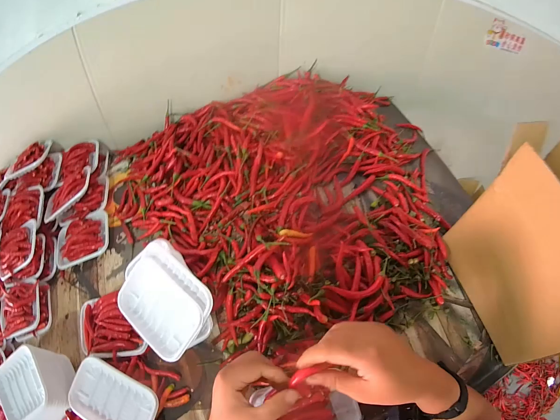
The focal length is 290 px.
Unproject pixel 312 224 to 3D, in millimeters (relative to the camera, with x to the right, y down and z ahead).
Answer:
(52, 24, 466)

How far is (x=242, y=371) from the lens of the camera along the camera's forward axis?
26.2cm

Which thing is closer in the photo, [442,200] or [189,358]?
[189,358]

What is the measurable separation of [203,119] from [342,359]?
0.51 m

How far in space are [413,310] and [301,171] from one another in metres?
0.30

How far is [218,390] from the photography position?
0.25 m

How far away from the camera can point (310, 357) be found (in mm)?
235

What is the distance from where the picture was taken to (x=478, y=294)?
354 mm

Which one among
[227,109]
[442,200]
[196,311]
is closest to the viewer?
[196,311]

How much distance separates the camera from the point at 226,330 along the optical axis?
1.233 feet

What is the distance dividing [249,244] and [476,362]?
1.356ft

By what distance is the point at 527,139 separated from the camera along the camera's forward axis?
266mm

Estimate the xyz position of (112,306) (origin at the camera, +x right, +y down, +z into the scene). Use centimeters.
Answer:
(-25.3, 13.4, 35.7)

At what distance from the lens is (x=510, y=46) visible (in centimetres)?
59.8

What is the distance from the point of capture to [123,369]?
0.33 m

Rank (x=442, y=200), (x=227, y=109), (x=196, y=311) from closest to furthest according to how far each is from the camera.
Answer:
(x=196, y=311) < (x=442, y=200) < (x=227, y=109)

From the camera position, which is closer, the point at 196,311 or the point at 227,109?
the point at 196,311

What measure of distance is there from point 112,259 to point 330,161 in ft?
1.43

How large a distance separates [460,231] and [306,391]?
32.0 cm

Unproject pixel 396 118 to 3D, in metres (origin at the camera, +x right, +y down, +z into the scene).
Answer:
(0.275, -0.227, 0.633)

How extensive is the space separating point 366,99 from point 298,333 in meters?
0.56

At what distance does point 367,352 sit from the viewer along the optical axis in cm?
21.0
